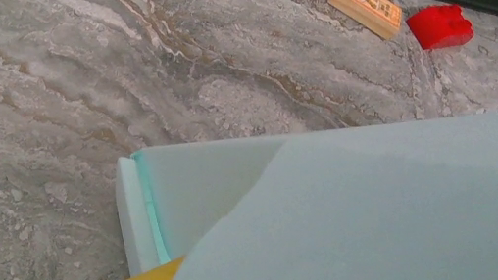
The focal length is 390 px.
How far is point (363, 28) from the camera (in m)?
0.31
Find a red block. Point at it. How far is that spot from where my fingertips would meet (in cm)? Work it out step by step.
Where the fingertips would meet: at (231, 274), depth ≈ 9.3 cm
Red block: at (438, 26), depth ≈ 32.2 cm
Ahead = object depth − fingertip depth = 32.2 − 9.3 = 22.9 cm
Right of the fingertips ≈ 17.8 cm
Down from the fingertips ≈ -12.2 cm
Straight-line distance = √(ahead² + right² + down²) = √(22.9² + 17.8² + (-12.2)²) = 31.5 cm
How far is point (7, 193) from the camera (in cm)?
15.8
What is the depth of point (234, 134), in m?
0.21
